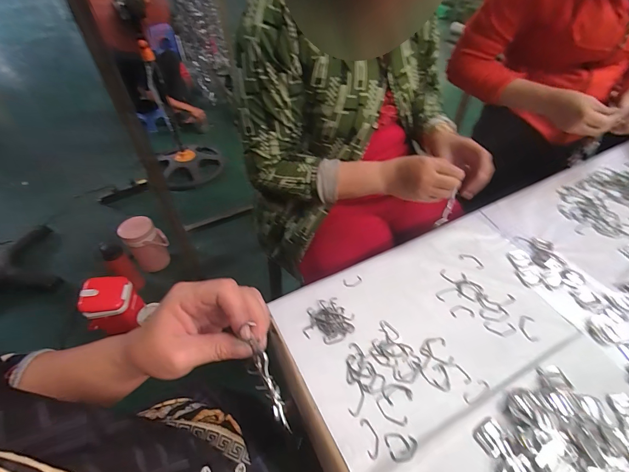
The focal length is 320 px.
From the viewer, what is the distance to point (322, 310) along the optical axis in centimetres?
48.8

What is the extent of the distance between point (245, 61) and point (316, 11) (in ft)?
0.878

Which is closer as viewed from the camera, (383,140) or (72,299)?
(383,140)

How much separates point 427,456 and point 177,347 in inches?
12.47

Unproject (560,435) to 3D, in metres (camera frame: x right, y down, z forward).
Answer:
(0.286, 0.232, 0.369)

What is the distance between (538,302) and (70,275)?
79.81 inches

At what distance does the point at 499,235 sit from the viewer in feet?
1.990

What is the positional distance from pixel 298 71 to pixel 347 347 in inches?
16.90

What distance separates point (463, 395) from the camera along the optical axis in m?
0.409

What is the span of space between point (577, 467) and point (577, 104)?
0.615 m

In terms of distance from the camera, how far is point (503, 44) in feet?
2.227

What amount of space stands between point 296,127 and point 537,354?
510mm

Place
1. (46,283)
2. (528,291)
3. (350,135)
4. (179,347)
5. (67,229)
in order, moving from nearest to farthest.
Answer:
(179,347) → (528,291) → (350,135) → (46,283) → (67,229)

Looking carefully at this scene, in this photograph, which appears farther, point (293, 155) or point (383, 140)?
point (383, 140)

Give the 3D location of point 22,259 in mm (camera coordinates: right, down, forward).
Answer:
(-1563, 127, 1693)

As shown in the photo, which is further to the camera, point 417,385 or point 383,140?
point 383,140

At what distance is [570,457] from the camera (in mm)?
353

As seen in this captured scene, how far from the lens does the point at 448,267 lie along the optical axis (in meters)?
0.551

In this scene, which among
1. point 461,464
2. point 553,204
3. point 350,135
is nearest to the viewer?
point 461,464

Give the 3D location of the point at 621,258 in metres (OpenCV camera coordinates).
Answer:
(0.550, 0.040, 0.568)

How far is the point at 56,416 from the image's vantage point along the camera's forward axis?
20.8 centimetres

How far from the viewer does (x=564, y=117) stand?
64.4 cm

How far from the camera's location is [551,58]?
67.0 cm
